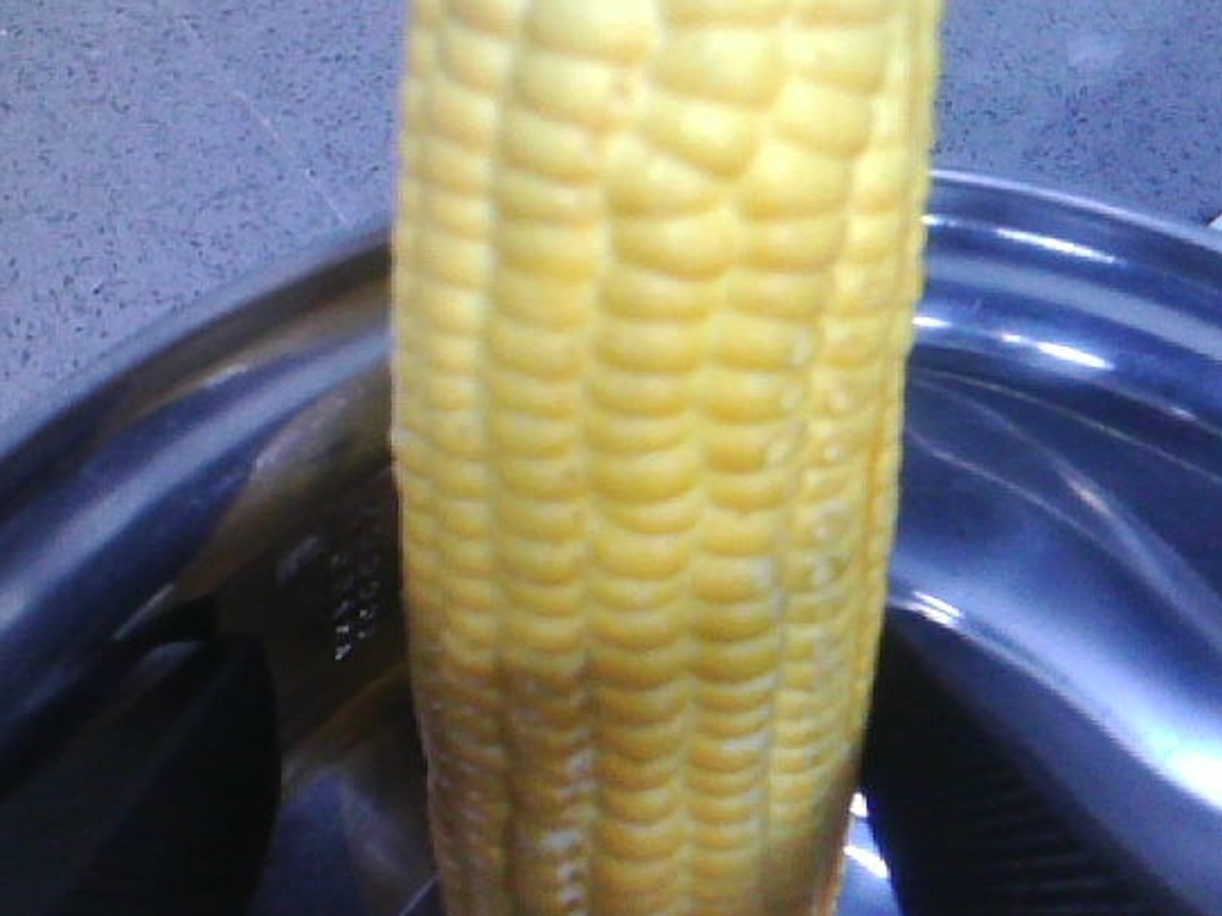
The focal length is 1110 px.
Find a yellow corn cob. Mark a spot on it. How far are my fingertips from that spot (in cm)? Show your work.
Where the fingertips would meet: pixel (563, 690), depth: about 12.0 cm
Yellow corn cob: pixel (660, 241), depth: about 7.5 cm
Ahead = object depth - fingertip depth = 7.5 - 12.0 = -4.5 cm
Right of the fingertips: about 0.6 cm
Down from the fingertips: about -4.2 cm
Total distance = sqrt(ahead^2 + right^2 + down^2) = sqrt((-4.5)^2 + 0.6^2 + (-4.2)^2) = 6.2 cm
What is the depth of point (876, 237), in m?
0.08
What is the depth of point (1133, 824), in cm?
7.8
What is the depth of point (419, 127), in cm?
7.9
